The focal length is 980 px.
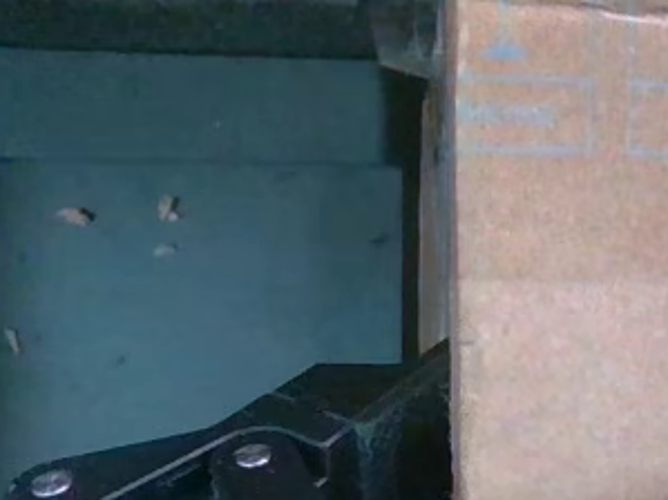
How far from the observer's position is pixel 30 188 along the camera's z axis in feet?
1.335

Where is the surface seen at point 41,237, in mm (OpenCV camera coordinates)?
(-107, -4, 407)

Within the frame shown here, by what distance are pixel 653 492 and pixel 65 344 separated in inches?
12.81

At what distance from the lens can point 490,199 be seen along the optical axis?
0.379 ft

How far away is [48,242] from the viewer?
0.407 m

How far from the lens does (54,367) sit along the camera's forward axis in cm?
40.8

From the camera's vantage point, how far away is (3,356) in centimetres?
40.9

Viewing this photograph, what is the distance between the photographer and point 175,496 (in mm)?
114

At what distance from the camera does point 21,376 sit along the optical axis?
409 mm

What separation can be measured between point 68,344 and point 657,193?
0.328 m

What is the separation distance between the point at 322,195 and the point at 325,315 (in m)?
0.048

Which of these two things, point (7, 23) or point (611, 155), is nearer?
point (611, 155)

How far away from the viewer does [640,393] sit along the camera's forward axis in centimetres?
11.3

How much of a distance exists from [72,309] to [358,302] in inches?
4.25

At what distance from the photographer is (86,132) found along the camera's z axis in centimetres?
39.8

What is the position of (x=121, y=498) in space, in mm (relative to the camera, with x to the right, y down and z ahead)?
(-21, 26, 109)

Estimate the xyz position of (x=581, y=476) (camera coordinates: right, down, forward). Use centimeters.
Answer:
(3.0, 2.7, 11.3)

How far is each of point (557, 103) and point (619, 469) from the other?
4.5cm
